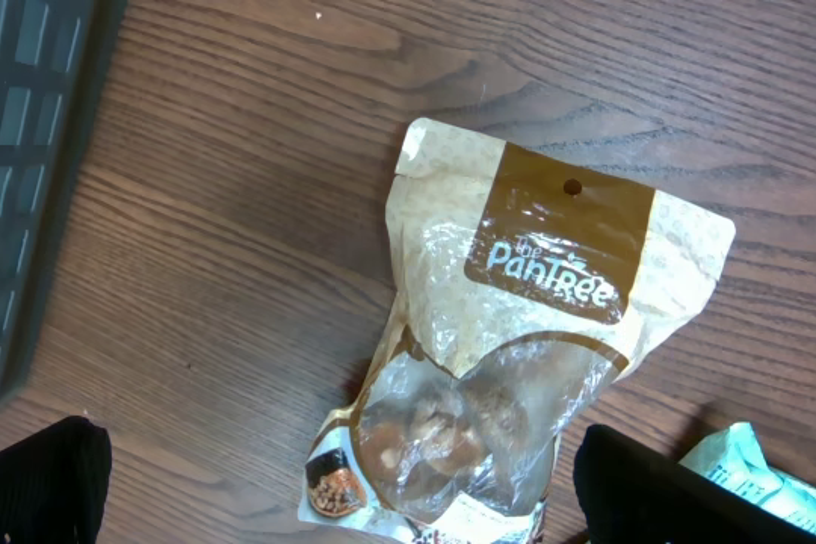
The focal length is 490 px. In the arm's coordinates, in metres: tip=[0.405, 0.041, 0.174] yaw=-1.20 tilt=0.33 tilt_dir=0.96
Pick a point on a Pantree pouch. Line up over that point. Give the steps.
Pantree pouch: pixel (558, 263)
Where the gripper would land: (394, 286)
Offset right in the image ≈ 0.072 m
Offset up in the image ≈ 0.018 m
Image right, in the arm's axes = (cos(yaw), sin(yaw)) = (cos(-1.20), sin(-1.20)) = (0.362, -0.932)
Image up, in the arm's axes = (-sin(yaw), cos(yaw)) = (0.932, 0.362)
Move = offset right · image right + offset up · image up = 0.072 · (0.362, -0.932) + 0.018 · (0.932, 0.362) = (0.043, -0.061) m
Target = tip + move = (0.405, 0.041) + (0.043, -0.061) = (0.448, -0.020) m
Length of the move = √(0.043² + (-0.061)²) = 0.075 m
Lined up before the move (within 0.02 m)? 0.075 ≥ 0.02, so no
